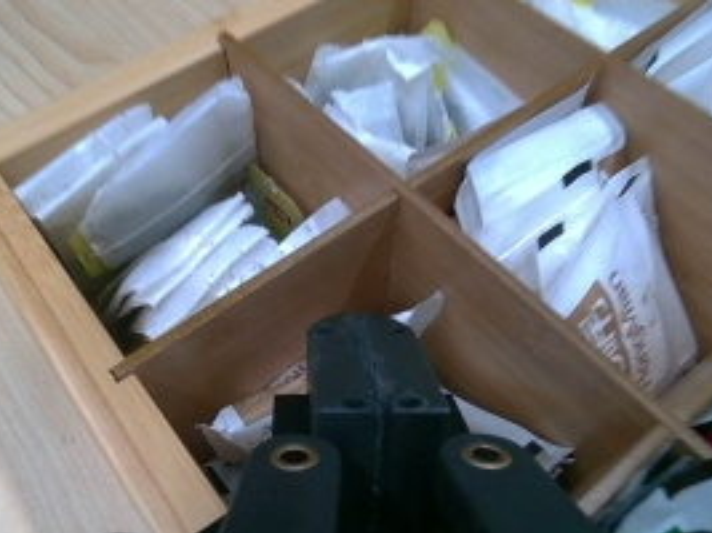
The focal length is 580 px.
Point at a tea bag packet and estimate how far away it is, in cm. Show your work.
Pixel: (185, 169)
Edges: (78, 252), (251, 114)
Size in the image = √((251 - 78)² + (252 - 114)²) = 221 px
Actual size ≈ 5.9 cm
Depth = focal length × actual size / size in the image = 580 × 5.9 / 221 = 15.5 cm
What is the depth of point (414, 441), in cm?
7.8
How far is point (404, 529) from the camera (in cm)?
8.0
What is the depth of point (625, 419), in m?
0.104
